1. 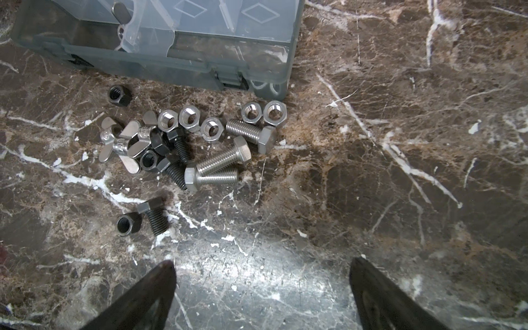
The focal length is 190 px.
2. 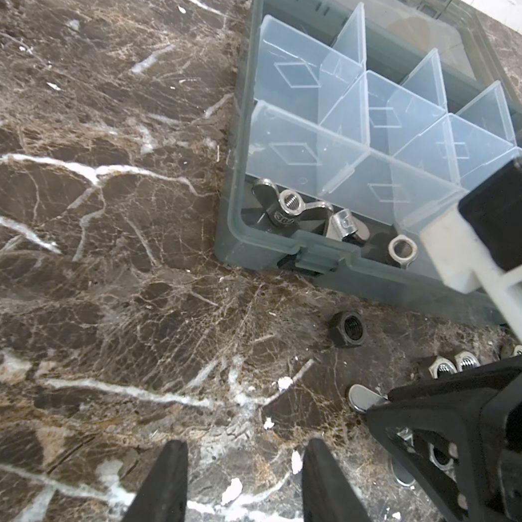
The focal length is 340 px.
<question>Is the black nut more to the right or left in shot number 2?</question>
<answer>right</answer>
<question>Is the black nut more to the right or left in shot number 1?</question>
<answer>left</answer>
